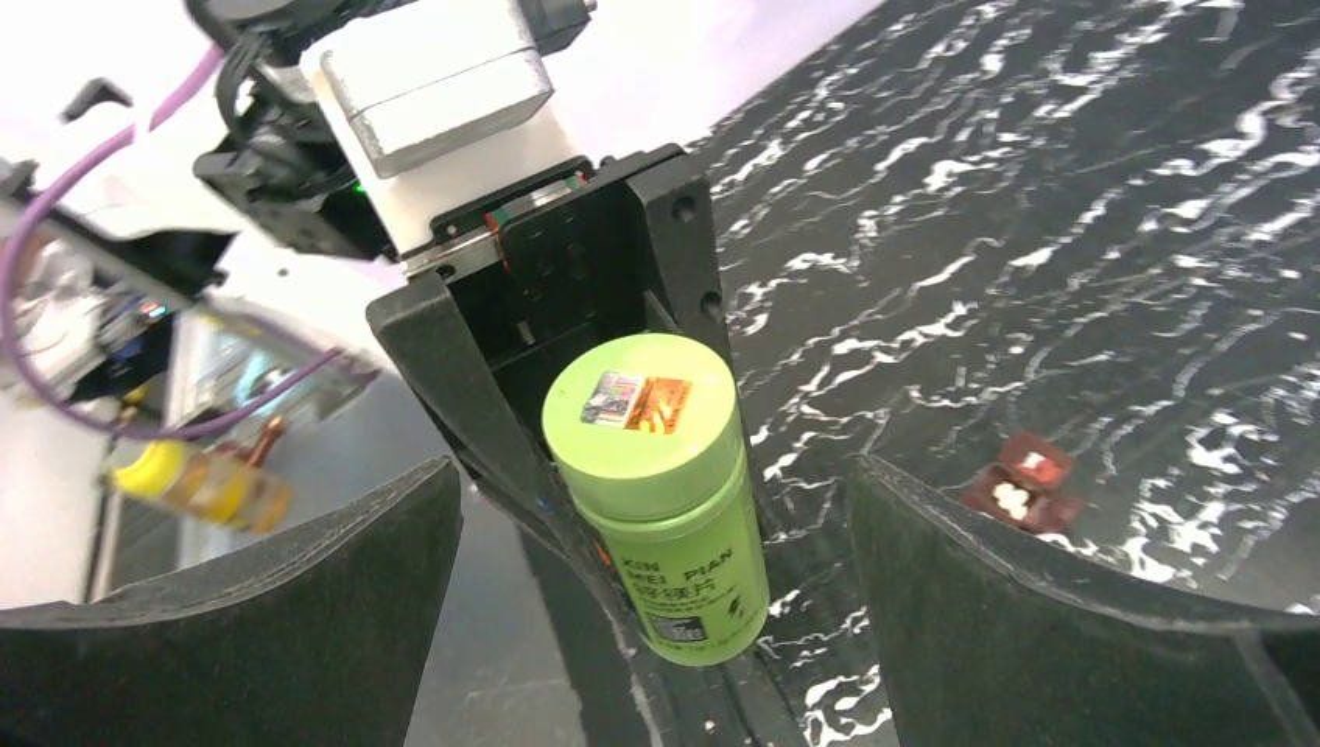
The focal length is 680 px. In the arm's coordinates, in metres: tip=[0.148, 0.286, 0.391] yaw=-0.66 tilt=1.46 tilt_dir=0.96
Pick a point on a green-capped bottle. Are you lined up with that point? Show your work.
Green-capped bottle: at (638, 416)
Going straight down, the gripper lands at: (673, 485)
Gap right in the image ≈ -0.006 m
Gap up in the image ≈ 0.018 m
Image right, in the arm's axes = (cos(yaw), sin(yaw)) = (cos(-0.66), sin(-0.66)) = (0.790, -0.613)
Image up, in the arm's axes = (-sin(yaw), cos(yaw)) = (0.613, 0.790)
Move = gap right × image right + gap up × image up = -0.006 × (0.790, -0.613) + 0.018 × (0.613, 0.790) = (0.006, 0.018) m
New position = tip + move = (0.148, 0.286) + (0.006, 0.018) = (0.154, 0.304) m
Length of the move = √(0.006² + 0.018²) = 0.019 m
Lined up (within 0.02 m)? 0.019 < 0.02, so yes
